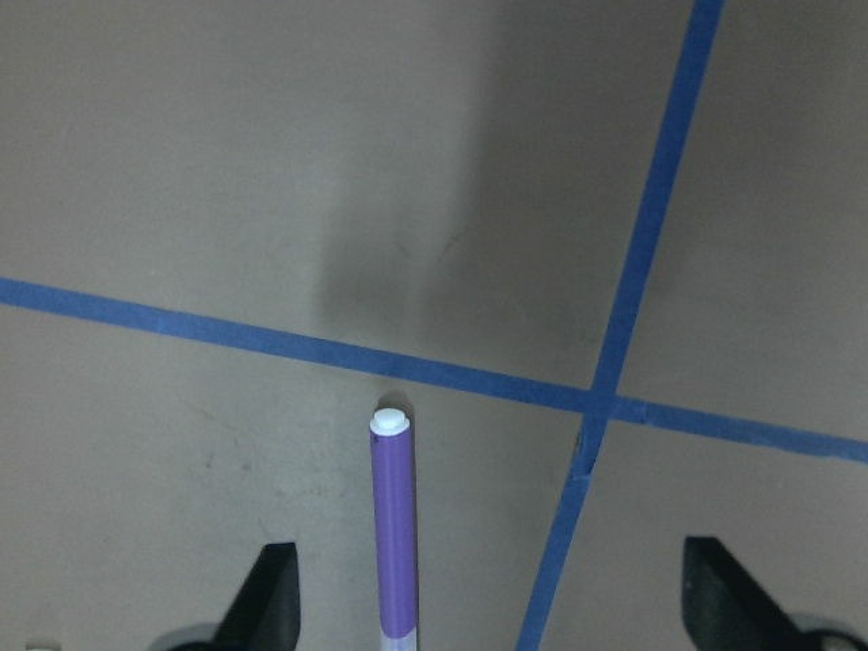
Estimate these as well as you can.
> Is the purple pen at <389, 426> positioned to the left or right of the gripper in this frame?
Left.
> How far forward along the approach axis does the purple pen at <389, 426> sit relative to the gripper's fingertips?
~3.1 in.
